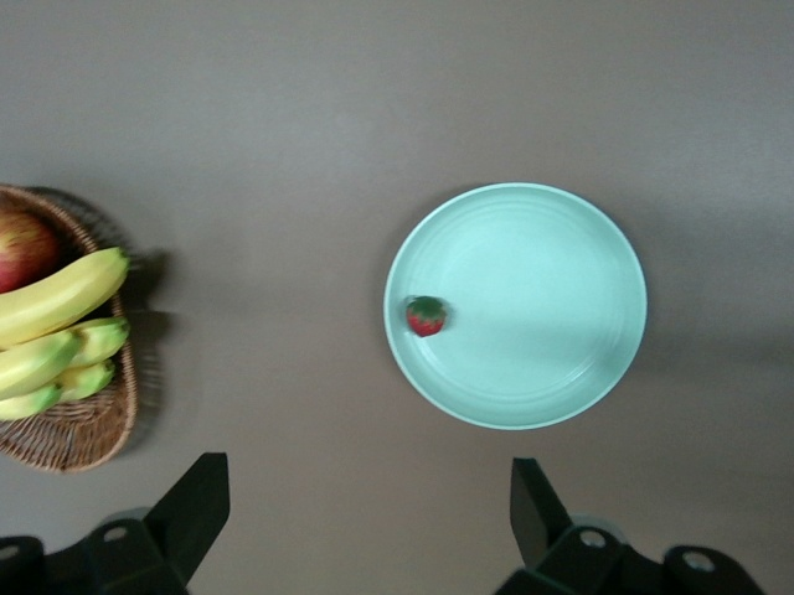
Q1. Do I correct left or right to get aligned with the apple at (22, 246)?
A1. Left

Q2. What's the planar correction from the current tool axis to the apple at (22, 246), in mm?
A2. 296 millimeters left, then 88 millimeters up

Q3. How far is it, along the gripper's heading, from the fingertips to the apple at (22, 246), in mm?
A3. Approx. 229 millimeters

